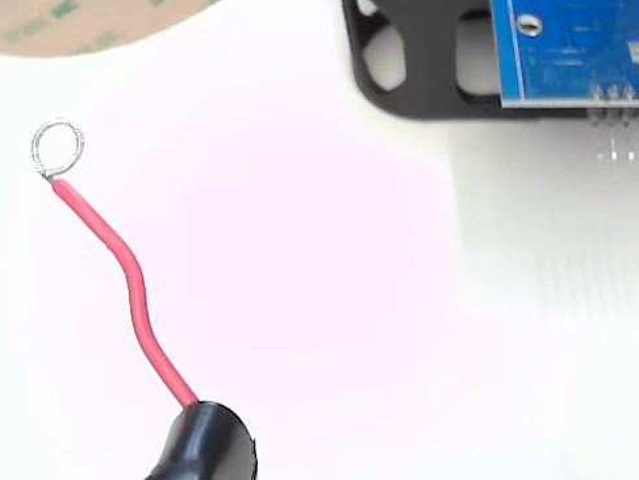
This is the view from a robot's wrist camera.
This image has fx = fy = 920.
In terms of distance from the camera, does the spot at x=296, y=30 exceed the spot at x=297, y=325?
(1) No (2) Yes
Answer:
(2) Yes
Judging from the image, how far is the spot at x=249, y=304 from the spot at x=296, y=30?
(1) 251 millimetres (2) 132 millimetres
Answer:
(2) 132 millimetres
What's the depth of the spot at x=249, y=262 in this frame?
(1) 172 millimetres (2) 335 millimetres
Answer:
(2) 335 millimetres
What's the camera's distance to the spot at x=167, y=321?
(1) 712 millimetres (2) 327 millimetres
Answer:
(2) 327 millimetres
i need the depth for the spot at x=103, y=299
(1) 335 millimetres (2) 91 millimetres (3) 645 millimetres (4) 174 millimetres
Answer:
(1) 335 millimetres
